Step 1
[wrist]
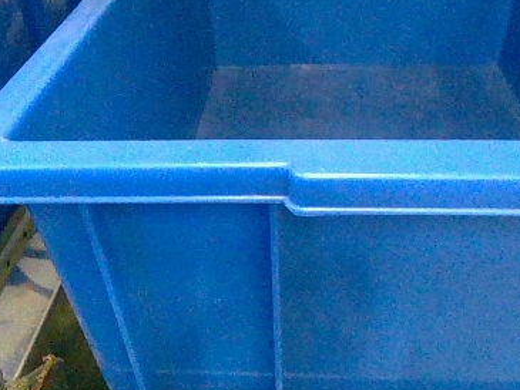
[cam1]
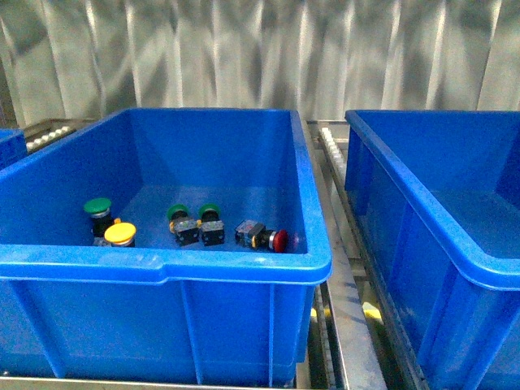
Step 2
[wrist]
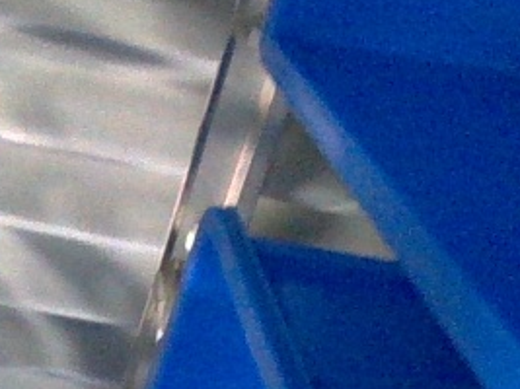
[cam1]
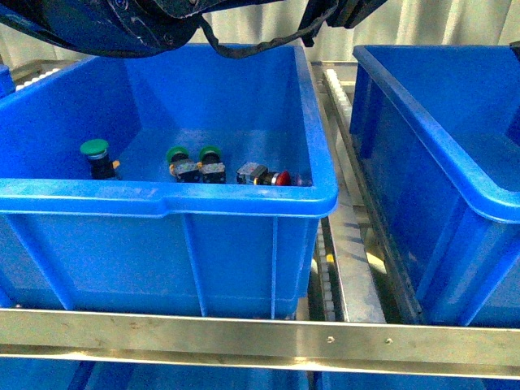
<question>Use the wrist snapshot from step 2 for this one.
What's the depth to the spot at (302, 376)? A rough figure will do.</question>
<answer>Its depth is about 0.36 metres.</answer>
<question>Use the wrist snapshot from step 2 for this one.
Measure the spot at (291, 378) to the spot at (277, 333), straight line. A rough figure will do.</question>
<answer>Estimated: 0.03 metres.</answer>
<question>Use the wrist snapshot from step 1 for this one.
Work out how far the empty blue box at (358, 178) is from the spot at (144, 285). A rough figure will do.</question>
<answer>My estimate is 0.10 metres.</answer>
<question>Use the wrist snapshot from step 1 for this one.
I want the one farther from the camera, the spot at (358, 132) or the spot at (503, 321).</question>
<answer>The spot at (358, 132) is the farther one.</answer>
